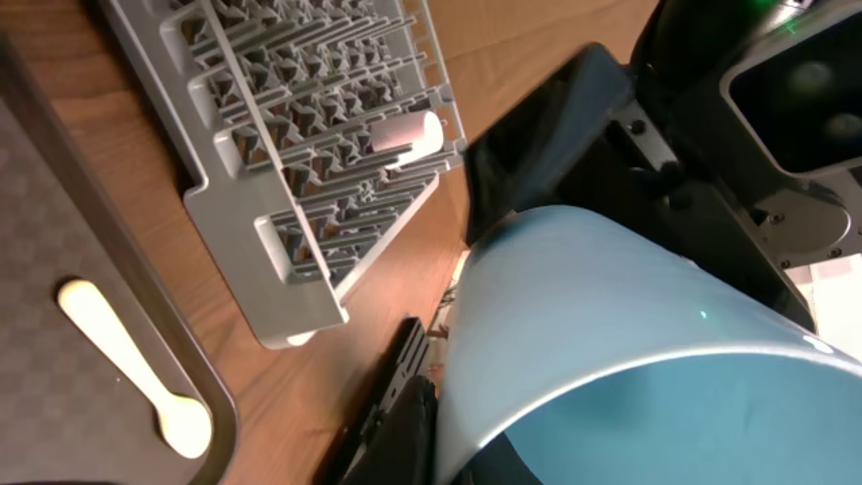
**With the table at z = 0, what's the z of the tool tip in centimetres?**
28.1 cm

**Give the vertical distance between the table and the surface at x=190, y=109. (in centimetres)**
5.2 cm

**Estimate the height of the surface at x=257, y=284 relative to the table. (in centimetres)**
3.5 cm

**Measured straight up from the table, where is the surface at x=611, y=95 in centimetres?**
32.8 cm

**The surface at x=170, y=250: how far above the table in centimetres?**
0.0 cm

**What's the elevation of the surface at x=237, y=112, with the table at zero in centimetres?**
8.7 cm

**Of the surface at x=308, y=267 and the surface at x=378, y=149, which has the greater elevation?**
the surface at x=308, y=267

